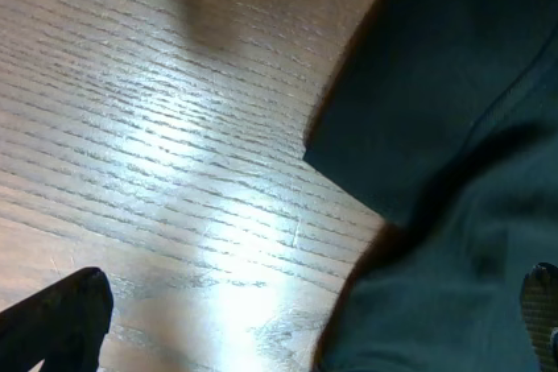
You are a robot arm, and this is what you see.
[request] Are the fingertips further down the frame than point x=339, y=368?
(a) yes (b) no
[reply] (b) no
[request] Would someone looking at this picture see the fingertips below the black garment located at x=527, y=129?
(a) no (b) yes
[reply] (b) yes
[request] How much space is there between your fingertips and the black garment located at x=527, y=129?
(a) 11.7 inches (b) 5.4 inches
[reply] (b) 5.4 inches
